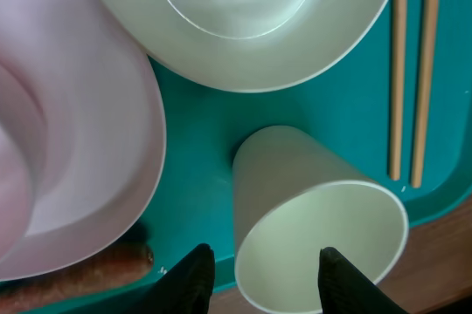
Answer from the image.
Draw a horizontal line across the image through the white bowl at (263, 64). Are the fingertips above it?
no
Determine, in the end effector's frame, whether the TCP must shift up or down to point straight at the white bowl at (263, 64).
up
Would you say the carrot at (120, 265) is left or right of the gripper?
left
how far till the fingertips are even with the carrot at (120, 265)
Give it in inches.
2.2 inches
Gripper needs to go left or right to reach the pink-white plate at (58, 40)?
left
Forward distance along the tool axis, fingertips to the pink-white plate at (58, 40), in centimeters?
7.3 centimeters
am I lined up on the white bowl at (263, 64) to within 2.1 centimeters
no
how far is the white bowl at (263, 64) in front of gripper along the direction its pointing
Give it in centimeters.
7.1 centimeters
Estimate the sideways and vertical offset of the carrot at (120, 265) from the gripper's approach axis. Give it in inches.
left by 3.5 inches, then down by 2.5 inches
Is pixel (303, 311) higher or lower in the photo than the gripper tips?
lower
